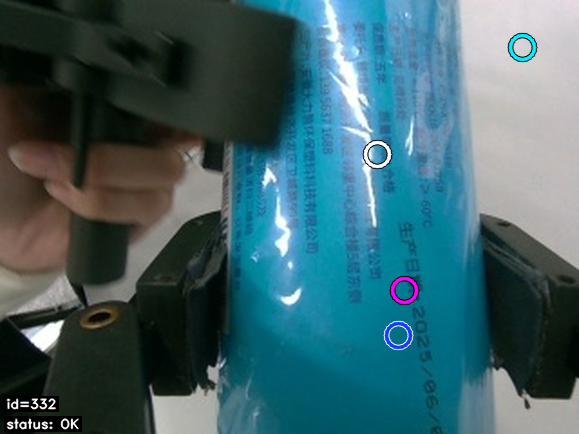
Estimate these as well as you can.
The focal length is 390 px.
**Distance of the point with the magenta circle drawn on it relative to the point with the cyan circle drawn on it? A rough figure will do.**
25 cm

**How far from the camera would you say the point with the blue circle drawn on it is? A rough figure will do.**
6 cm

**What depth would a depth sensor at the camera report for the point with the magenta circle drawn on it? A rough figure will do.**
7 cm

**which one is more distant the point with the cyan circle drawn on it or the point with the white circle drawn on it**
The point with the cyan circle drawn on it

